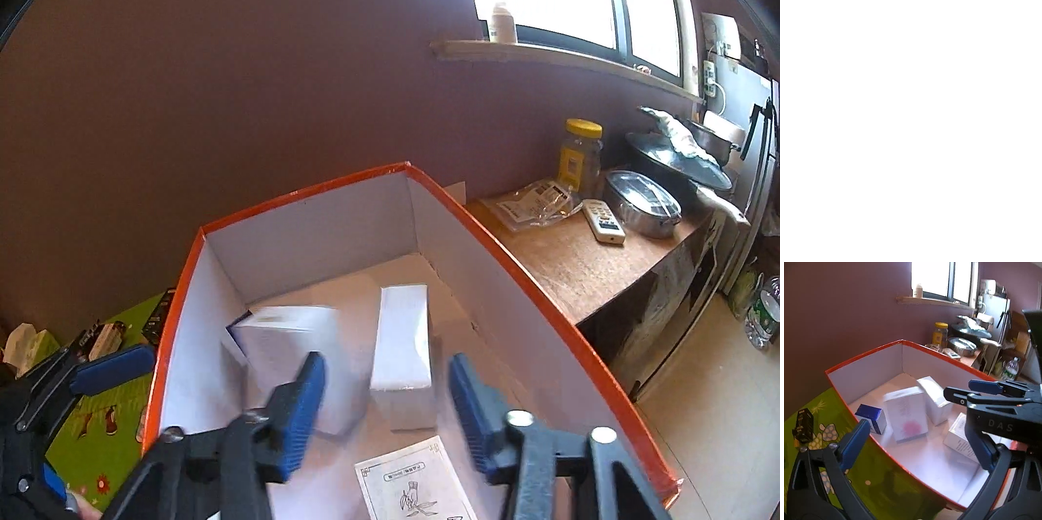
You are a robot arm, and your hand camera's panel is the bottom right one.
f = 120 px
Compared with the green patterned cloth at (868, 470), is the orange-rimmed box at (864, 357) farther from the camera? Yes.
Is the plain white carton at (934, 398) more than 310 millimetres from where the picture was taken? No.
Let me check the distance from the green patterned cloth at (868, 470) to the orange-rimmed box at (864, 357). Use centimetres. 25.9 centimetres.
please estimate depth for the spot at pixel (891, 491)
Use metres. 0.167 metres.
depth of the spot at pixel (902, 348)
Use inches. 14.2 inches.
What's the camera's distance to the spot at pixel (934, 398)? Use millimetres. 238 millimetres.
